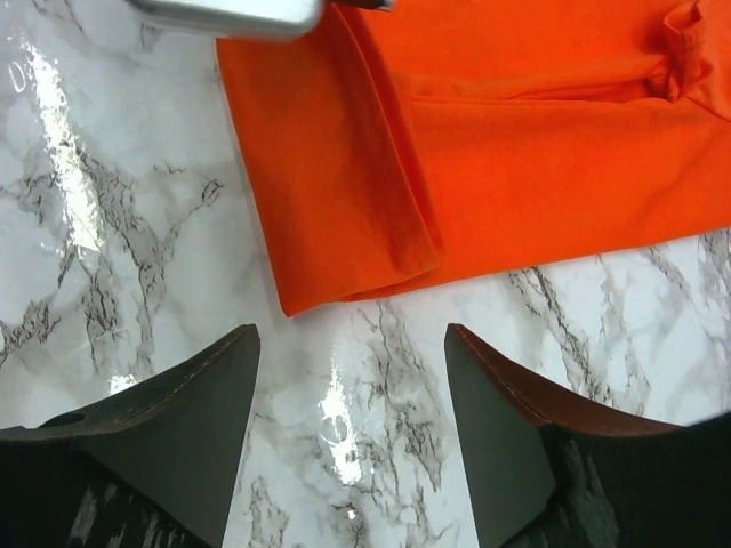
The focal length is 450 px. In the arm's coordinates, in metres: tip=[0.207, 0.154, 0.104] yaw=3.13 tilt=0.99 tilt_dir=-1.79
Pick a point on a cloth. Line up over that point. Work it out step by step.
Cloth: at (432, 142)
Where the gripper would land: (304, 329)
Error right in the picture ≈ 0.067 m
Error up in the picture ≈ 0.101 m
Picture right, in the arm's axes = (cos(yaw), sin(yaw)) = (cos(3.13), sin(3.13)) = (-1.000, 0.012)
Picture up, in the arm's axes = (-sin(yaw), cos(yaw)) = (-0.012, -1.000)
Move = error right × picture right + error up × picture up = 0.067 × (-1.000, 0.012) + 0.101 × (-0.012, -1.000) = (-0.068, -0.100) m
New position = tip + move = (0.207, 0.154) + (-0.068, -0.100) = (0.139, 0.054) m
Distance to move = √((-0.068)² + (-0.100)²) = 0.121 m
Lined up to begin with (within 0.02 m)? 0.121 ≥ 0.02, so no
